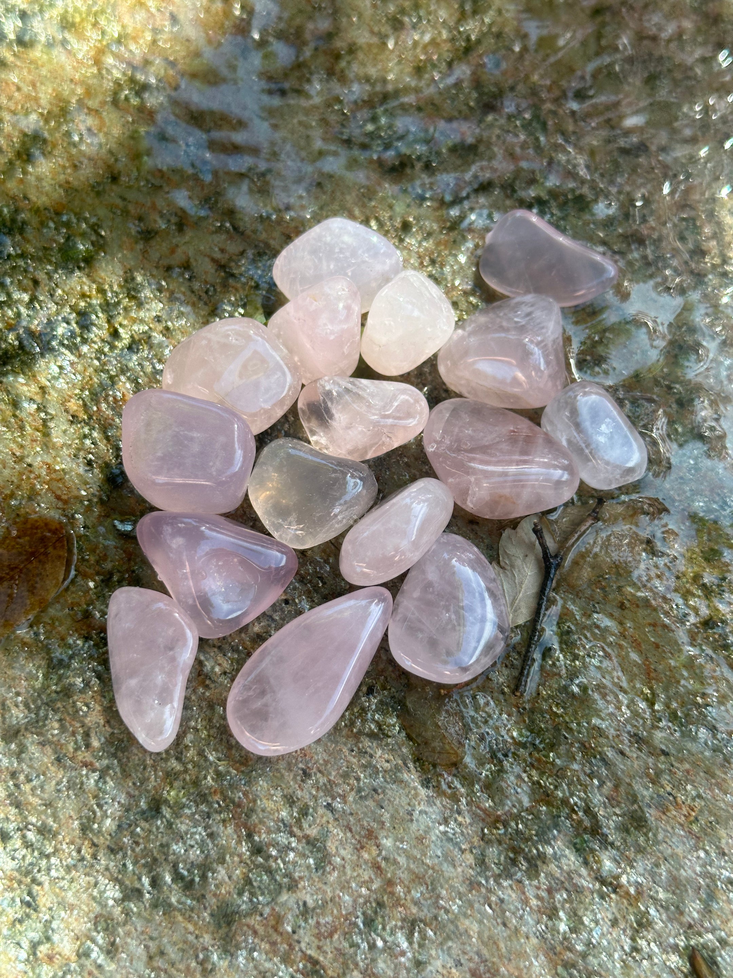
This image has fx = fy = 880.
Q1. Estimate the distance that separates the point at (70, 12) and the pale lavender stone @ (307, 674). [centimetres]
A1. 13.3

Q2. I want to know how far the thin twig @ (545, 594) is from the camera. [centimetres]
A2. 17.1

Q3. how far apart the milky white quartz stone @ (236, 370) and the point at (625, 73)
[centimetres]
A3. 10.5

Q4. How much deeper does the point at (625, 73) sit in the image than the pale lavender stone @ (307, 674)? [centimetres]
A4. 2.9

Q5. Let me know whether the pile of tumbled stone @ (342, 488) is farther from the camera than 10 cm. True or false?
A5. True

Q6. Camera distance of the milky white quartz stone @ (236, 370)? [centimetres]
A6. 16.4

Q7. Checking: how far is the thin twig @ (545, 594) from the pile of tumbled stone @ (342, 488)? [centimetres]
A7. 4.5

